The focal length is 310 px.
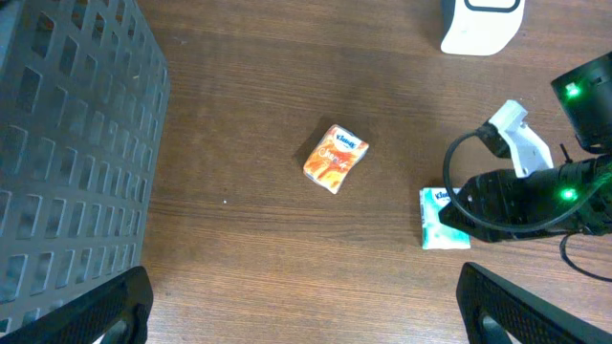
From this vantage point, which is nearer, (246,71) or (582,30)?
(246,71)

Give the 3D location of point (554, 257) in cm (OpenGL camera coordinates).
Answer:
(32.5, -11.1, -40.3)

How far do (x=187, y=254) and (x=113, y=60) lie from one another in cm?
23.7

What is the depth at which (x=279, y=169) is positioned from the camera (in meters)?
0.418

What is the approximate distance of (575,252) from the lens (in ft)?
1.330

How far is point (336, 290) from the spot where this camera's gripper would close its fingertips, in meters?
0.317

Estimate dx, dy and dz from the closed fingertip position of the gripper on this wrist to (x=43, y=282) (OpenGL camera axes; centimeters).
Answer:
(-18.2, -4.2, -11.8)

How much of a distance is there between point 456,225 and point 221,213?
285 mm

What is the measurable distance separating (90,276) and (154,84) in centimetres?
22.4

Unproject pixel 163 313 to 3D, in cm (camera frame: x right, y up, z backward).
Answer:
(-17.6, -17.3, -37.8)

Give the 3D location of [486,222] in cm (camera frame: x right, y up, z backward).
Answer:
(16.7, -4.6, -28.7)

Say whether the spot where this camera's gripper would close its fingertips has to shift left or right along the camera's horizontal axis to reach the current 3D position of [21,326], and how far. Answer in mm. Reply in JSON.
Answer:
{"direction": "left", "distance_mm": 182}

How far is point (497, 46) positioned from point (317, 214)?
1.147ft

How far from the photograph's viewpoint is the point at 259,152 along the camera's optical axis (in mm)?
421

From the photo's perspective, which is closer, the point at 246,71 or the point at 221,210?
the point at 221,210

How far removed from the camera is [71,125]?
225 millimetres

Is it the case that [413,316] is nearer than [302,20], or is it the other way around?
[413,316]

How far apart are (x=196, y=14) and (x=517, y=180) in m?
0.470

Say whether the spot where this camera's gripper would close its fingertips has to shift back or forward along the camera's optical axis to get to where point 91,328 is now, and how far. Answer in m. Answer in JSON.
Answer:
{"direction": "back", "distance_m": 0.025}

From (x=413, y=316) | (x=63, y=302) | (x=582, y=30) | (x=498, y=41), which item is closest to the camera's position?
(x=63, y=302)

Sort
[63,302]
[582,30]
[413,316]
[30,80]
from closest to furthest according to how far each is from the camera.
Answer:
[30,80]
[63,302]
[413,316]
[582,30]

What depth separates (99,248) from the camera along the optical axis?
11.27 inches

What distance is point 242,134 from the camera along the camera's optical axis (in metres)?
0.426

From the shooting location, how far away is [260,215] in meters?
0.404

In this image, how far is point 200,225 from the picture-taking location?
40.0 cm

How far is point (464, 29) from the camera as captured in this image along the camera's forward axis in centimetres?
41.1

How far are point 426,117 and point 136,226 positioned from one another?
1.329 ft
